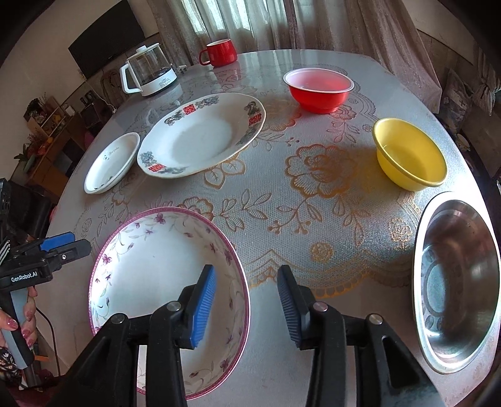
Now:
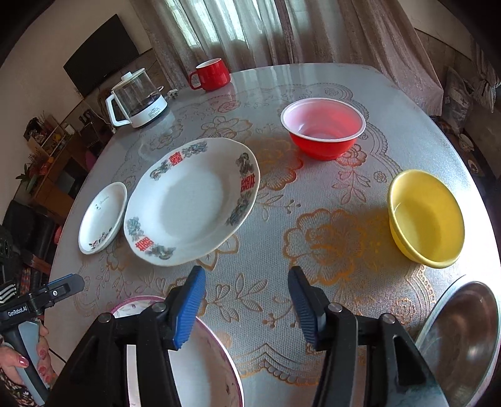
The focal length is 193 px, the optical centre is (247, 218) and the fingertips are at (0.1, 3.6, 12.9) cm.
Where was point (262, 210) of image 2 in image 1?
[266, 143]
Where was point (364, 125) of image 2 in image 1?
[354, 87]
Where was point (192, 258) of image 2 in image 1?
[204, 168]
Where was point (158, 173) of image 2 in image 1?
[172, 120]
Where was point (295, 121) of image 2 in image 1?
[295, 81]
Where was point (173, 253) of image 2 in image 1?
[186, 169]
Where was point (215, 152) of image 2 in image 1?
[225, 104]
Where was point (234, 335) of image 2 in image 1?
[239, 243]
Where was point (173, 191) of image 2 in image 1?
[185, 134]
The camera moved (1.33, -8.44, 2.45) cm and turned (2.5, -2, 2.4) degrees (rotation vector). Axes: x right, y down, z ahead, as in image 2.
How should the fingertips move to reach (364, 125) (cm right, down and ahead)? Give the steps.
Same point in image 1: (354, 87)
Lens distortion: too large to triangulate
Estimated depth ≈ 19.1 cm
Right of the camera ≈ 14.9 cm
Down from the camera ≈ -11.9 cm
From the fingertips = (right, down, depth) - fingertips = (14.9, -11.9, 19.1) - (0.1, 3.6, 12.9) = (14.8, -15.5, 6.2) cm
Between the fingers? no
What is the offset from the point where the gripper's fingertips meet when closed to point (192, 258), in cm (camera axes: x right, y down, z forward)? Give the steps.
Same point in image 1: (204, 168)
Lens distortion: small
Corrected for the turn = (204, 168) rotated by (-2.5, 2, -2.4) degrees = (210, 179)
Disparity in y = 179 - 258 = -79 px
Pixels from centre = 179 - 218 = -39 px
Depth = (focal length × move down - pixels from centre × move ahead) / disparity = (193 × (-8.44) - (-39) × 2.45) / (-79) = (-1628.92 - (-95.55)) / (-79) = -1533.37 / (-79) = 19.4 cm
Right of the camera ≈ -5.7 cm
Down from the camera ≈ 4.2 cm
From the fingertips = (right, down, depth) - fingertips = (-5.7, 4.2, 19.4) - (0.1, 3.6, 12.9) = (-5.8, 0.6, 6.5) cm
Between the fingers? no
